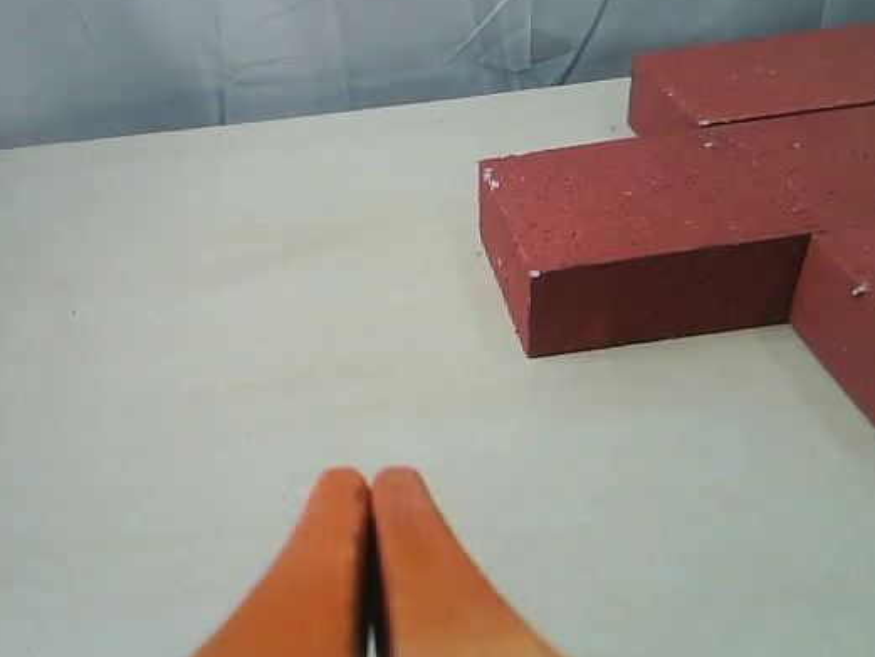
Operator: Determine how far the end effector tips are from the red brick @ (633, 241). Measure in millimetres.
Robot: 303 millimetres
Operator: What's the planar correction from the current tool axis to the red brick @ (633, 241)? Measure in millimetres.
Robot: right by 126 millimetres / down by 32 millimetres
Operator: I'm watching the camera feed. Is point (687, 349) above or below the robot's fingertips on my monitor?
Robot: above
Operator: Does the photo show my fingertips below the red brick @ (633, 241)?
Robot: yes
